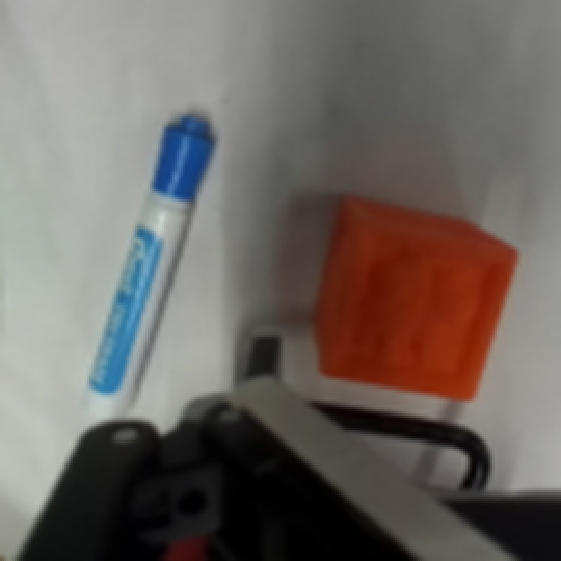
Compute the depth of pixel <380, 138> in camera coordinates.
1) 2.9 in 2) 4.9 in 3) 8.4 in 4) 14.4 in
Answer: 3) 8.4 in
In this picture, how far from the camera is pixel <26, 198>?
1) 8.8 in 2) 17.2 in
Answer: 1) 8.8 in
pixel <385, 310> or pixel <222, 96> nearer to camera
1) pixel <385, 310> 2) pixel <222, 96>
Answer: 1) pixel <385, 310>
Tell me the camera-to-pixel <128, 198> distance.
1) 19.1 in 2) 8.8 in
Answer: 2) 8.8 in
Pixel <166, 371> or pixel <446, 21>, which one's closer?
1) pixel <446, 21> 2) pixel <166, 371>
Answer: 1) pixel <446, 21>
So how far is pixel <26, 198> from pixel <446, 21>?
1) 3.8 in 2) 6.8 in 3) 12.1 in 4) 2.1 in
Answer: 2) 6.8 in
